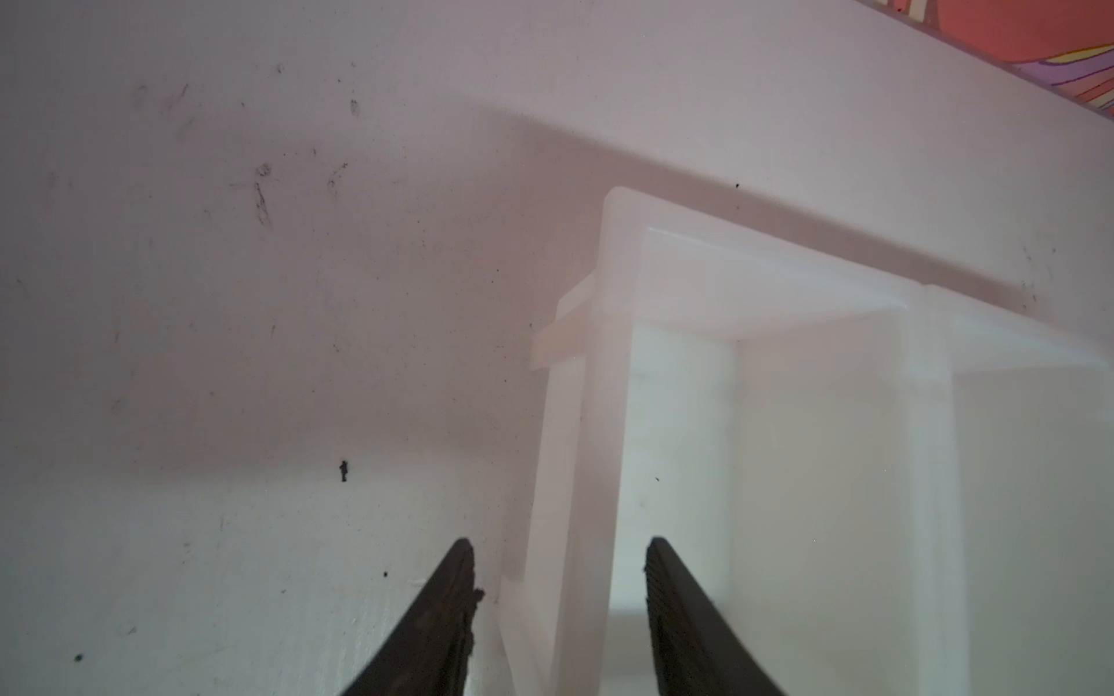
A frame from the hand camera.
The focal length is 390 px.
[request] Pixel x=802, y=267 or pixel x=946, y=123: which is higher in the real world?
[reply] pixel x=802, y=267
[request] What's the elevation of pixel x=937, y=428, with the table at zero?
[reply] ~7 cm
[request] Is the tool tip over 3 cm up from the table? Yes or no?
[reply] yes
